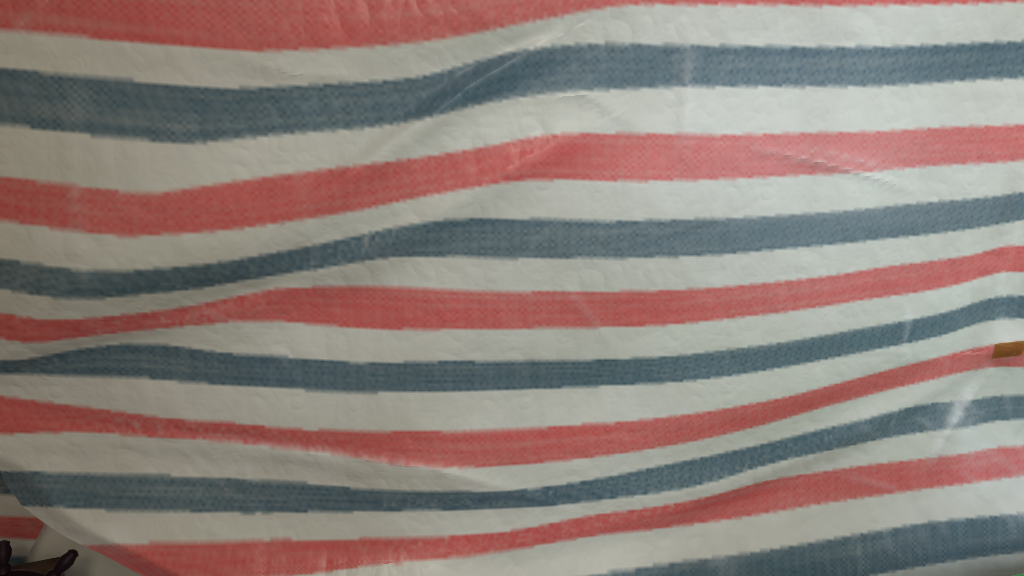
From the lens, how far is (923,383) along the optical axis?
98.3 centimetres

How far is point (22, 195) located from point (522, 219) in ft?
1.832

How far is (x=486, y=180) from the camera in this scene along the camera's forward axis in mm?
753

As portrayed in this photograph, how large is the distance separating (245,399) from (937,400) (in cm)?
103.5

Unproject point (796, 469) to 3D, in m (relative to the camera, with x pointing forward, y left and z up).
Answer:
(0.975, -0.440, -0.281)

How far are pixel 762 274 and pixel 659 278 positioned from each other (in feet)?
0.488

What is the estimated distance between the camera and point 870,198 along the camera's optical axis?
0.847 m

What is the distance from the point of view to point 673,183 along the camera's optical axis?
797 millimetres

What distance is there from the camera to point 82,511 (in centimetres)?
82.8

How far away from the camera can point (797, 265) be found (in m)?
0.866

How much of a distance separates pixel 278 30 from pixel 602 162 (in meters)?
0.394

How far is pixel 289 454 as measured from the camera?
0.833 metres

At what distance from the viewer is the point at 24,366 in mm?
782

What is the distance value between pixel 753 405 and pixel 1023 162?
48.9 cm

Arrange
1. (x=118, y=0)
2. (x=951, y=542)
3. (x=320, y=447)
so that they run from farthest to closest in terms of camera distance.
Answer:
(x=951, y=542) → (x=320, y=447) → (x=118, y=0)

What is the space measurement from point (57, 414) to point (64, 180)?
321 millimetres

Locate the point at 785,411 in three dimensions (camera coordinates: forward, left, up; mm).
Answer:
(942, -408, -184)

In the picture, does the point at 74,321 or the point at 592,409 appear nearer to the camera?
the point at 74,321

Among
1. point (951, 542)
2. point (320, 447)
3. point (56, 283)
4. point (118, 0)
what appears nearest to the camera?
point (118, 0)

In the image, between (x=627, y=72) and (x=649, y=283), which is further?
(x=649, y=283)

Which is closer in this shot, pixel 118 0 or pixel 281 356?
pixel 118 0

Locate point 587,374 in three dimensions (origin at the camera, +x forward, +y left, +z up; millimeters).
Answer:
(869, -104, -119)

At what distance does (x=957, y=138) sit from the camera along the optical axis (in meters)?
0.841
